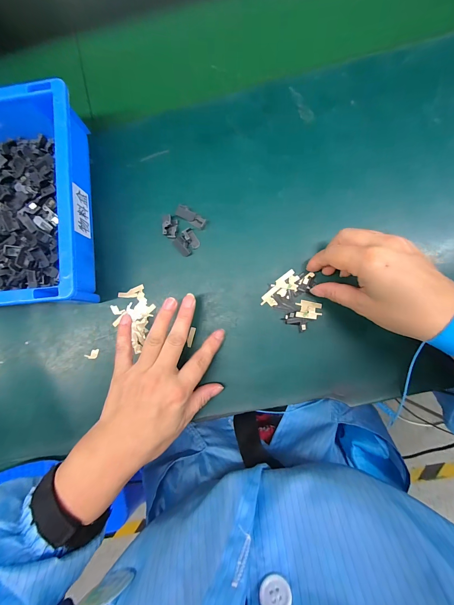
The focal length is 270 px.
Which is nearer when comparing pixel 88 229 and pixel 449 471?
pixel 88 229

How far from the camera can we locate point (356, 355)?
0.27 m

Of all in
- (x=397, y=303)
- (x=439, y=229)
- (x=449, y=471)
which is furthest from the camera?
(x=449, y=471)

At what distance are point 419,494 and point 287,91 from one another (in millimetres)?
1240

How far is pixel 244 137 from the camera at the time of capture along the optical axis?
29.6 centimetres

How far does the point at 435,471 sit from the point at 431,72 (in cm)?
115.8

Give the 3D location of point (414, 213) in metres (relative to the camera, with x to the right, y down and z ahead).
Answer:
(0.200, -0.095, 0.282)

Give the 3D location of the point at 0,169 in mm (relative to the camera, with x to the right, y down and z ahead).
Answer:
(-250, -147, 293)

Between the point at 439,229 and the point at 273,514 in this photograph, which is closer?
the point at 273,514

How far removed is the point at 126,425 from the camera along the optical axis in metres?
0.23

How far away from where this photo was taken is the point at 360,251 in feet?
0.69

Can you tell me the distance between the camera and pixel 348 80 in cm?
28.6

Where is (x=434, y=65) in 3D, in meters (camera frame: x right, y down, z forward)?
(0.215, -0.246, 0.276)

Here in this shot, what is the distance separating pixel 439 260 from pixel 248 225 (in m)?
0.20

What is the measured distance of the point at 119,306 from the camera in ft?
0.98

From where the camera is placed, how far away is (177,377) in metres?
0.25

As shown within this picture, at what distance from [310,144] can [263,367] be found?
0.25 m

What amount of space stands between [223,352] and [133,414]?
10.7 centimetres

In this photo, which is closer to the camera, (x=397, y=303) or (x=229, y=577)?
(x=229, y=577)

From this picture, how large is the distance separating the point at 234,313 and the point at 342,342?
11.6cm

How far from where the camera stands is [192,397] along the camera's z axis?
0.26 m

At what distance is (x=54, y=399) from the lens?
1.004 ft

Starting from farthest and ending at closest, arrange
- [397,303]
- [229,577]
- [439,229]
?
[439,229] → [397,303] → [229,577]
